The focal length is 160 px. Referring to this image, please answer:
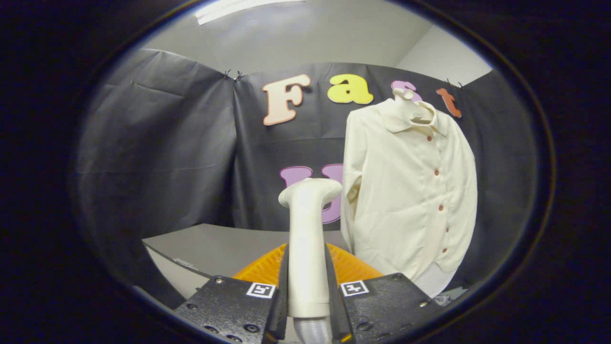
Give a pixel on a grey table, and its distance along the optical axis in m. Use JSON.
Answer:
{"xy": [219, 246], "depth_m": 0.325}

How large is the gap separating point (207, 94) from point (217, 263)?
2.750 ft

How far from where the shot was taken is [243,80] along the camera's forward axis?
0.76m

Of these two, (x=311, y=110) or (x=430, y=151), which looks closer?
(x=430, y=151)

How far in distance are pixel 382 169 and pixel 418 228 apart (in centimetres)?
18.5

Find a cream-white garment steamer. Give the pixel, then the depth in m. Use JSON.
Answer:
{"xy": [307, 229], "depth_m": 0.132}

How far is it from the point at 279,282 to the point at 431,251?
15.77 inches

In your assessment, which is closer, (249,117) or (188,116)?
(188,116)

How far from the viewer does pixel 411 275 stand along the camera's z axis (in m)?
0.25

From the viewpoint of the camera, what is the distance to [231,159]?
2.136 feet

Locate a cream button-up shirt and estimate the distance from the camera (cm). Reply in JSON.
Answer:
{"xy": [410, 191], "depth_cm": 30.2}

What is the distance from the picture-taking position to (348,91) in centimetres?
69.8

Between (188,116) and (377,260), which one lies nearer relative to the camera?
(377,260)

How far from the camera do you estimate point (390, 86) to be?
686 mm

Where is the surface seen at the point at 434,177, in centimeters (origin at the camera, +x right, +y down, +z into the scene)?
(30.9, -0.4, 29.9)

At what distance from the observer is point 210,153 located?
1.882ft

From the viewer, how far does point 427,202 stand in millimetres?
292

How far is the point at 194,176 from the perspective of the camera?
1.652ft

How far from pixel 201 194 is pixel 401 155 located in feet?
2.26

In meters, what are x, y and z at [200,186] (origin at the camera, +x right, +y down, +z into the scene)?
(-0.436, 0.036, 0.517)
